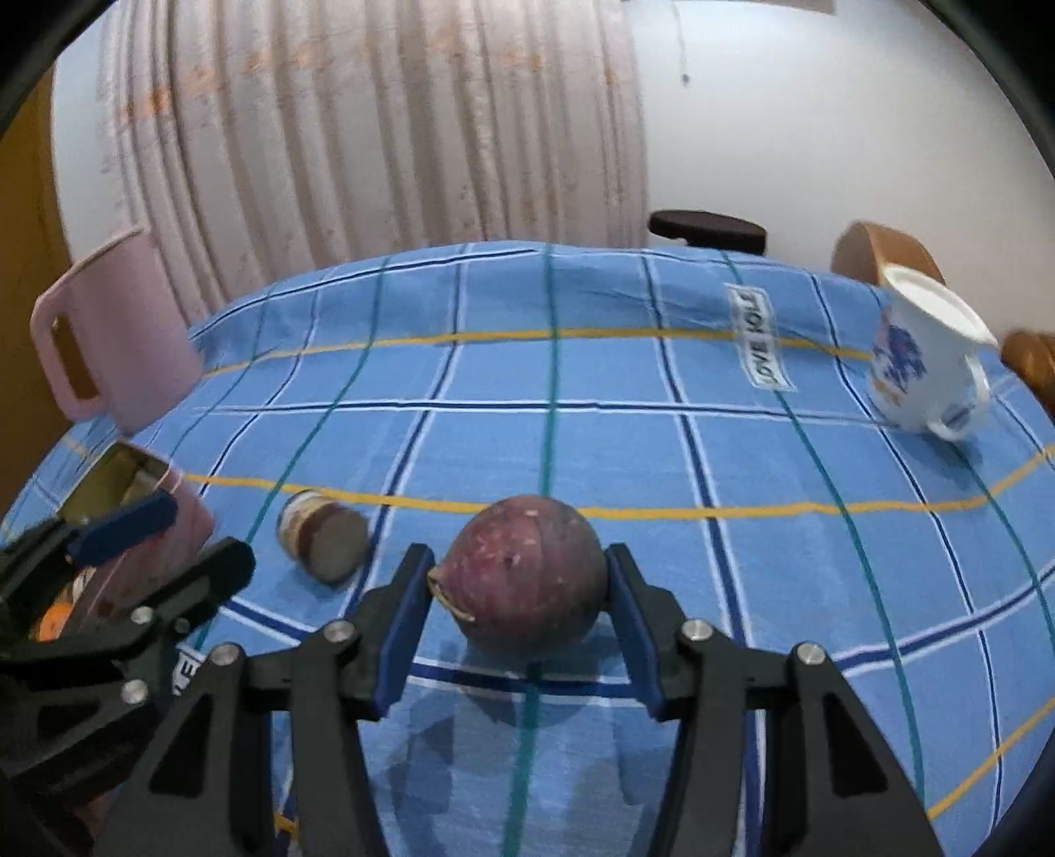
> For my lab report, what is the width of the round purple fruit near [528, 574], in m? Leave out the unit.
0.044
